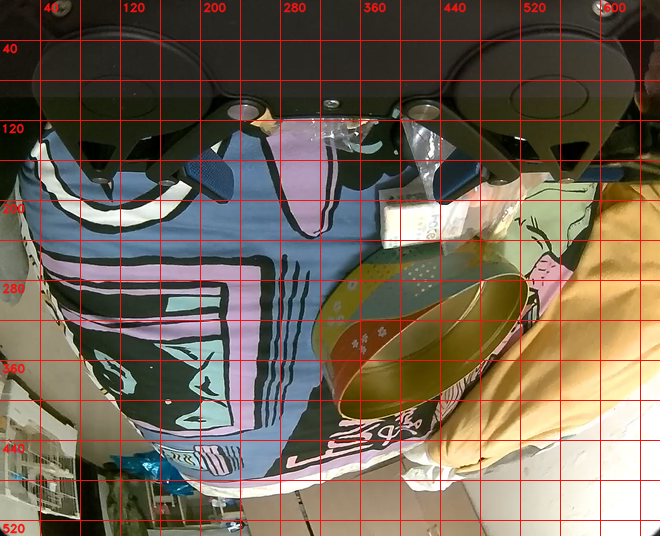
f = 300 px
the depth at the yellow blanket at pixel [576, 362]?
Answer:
48.3 centimetres
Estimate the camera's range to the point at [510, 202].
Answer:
27.0 centimetres
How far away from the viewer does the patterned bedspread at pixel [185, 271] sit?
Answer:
23.3 centimetres
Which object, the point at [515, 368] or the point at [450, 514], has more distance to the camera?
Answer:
The point at [450, 514]
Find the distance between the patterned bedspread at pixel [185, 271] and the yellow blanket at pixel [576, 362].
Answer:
71.4 centimetres
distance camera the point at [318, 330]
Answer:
32.6 centimetres
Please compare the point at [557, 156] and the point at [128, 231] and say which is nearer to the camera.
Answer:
The point at [557, 156]
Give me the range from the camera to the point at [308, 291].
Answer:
30.1 centimetres
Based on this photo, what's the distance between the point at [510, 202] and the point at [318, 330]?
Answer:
24.5 centimetres
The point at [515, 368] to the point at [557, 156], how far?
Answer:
70.3 centimetres
